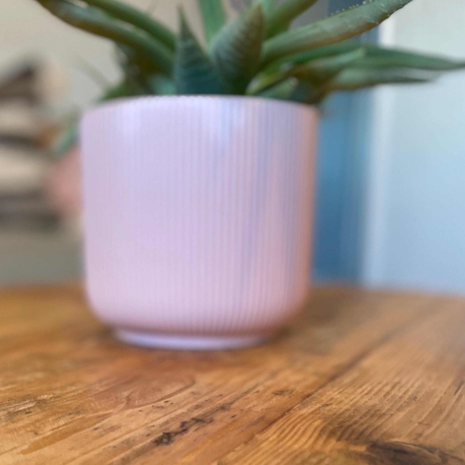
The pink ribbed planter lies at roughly 52.6 cm from the camera.
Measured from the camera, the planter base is 55.7 cm away.
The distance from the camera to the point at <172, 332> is 54.9 cm.
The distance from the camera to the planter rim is 51.4 cm.
